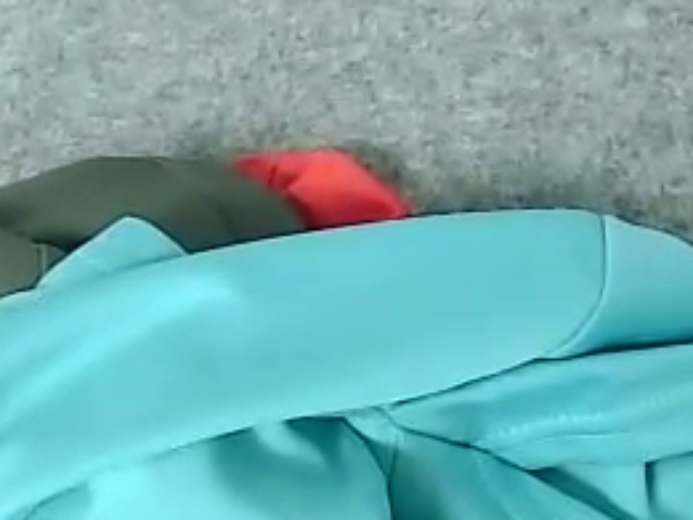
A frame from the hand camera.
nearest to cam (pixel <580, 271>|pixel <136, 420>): pixel <136, 420>
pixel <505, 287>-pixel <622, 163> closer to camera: pixel <505, 287>
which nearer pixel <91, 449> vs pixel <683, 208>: pixel <91, 449>
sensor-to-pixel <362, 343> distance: 9.8 in
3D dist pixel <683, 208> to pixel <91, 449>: 6.1 in
